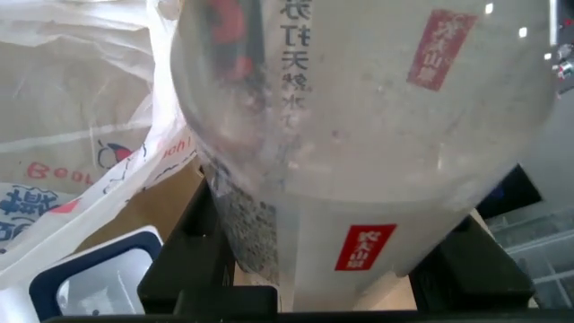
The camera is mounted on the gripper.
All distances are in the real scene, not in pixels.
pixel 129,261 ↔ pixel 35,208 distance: 99 mm
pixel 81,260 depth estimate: 251 mm
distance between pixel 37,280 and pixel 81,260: 31 mm
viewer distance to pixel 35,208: 268 mm
